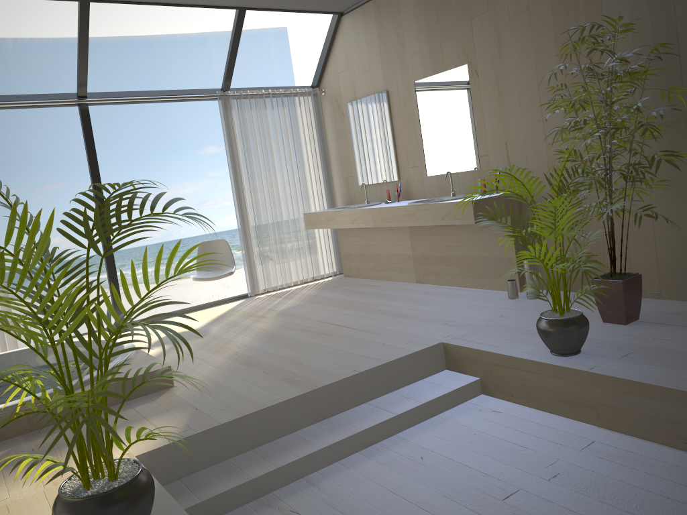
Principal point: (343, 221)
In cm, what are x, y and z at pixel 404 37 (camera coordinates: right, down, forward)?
(55, -168, 539)

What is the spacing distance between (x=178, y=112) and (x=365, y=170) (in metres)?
10.9

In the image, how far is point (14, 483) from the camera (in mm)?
2453

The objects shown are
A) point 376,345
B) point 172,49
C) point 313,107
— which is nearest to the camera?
point 376,345

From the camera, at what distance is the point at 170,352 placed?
429 centimetres

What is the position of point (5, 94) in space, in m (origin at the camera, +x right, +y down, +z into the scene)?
(-7.95, -3.00, 13.94)

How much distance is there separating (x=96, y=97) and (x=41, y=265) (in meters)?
4.22

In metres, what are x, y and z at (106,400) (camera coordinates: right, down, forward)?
(-0.71, 0.53, 1.78)

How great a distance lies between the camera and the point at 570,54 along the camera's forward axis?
140 inches

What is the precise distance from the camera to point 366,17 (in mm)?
5779

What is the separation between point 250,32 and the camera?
1624 centimetres

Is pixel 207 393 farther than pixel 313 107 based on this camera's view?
No

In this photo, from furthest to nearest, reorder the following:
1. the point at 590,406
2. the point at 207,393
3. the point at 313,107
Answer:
the point at 313,107
the point at 207,393
the point at 590,406

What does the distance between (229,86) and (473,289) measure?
315 cm

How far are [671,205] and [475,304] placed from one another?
4.83ft

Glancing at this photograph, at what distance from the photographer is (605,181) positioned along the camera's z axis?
332 cm

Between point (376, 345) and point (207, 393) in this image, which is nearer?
point (207, 393)

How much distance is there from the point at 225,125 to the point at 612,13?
361cm

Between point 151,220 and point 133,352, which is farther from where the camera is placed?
point 151,220

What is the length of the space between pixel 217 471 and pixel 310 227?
12.2ft

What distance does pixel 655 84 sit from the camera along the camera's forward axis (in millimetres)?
3649

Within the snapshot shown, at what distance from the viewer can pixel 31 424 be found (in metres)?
3.05

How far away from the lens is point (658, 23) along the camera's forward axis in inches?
141
